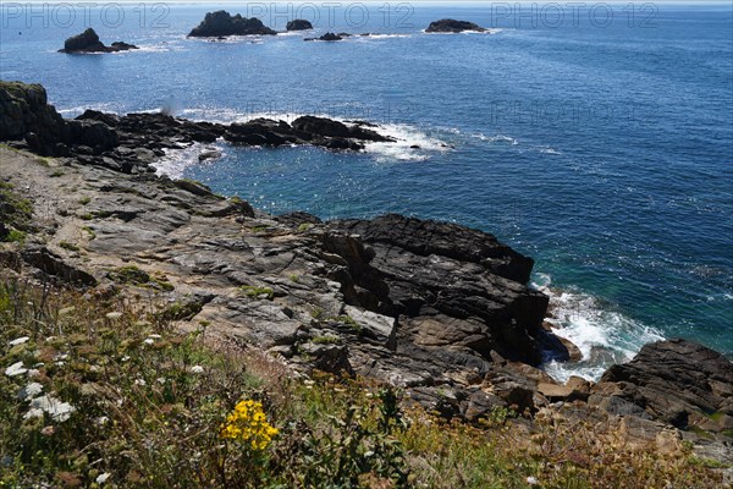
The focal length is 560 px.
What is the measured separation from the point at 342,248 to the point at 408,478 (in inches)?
734

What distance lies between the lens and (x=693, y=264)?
117ft

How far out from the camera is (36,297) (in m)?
8.22

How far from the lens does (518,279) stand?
33594 mm

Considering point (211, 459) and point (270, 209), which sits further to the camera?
point (270, 209)

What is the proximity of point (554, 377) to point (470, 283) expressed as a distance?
640cm

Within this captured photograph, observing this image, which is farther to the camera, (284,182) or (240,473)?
(284,182)

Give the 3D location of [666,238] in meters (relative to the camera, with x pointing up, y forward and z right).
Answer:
(0.38, 38.75, 20.60)

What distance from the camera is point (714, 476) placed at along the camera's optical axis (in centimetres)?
774

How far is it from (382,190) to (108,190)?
26.1m

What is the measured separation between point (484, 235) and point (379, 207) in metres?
11.3

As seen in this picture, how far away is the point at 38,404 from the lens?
4.94m

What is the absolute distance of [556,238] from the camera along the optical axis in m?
39.2

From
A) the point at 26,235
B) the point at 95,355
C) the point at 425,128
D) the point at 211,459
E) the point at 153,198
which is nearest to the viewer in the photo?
the point at 211,459

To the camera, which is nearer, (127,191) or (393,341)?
(393,341)

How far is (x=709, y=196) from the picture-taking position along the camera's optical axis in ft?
150

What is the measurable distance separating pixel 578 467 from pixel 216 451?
168 inches

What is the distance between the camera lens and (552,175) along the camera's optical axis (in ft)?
167

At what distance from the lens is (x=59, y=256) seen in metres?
16.6

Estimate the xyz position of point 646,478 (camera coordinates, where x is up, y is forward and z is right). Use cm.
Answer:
(-306, 738, 367)

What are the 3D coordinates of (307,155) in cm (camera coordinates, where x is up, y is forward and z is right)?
(905, 5762, -605)

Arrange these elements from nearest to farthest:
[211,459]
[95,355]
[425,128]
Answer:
[211,459] < [95,355] < [425,128]

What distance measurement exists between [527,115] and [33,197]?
60.5 metres
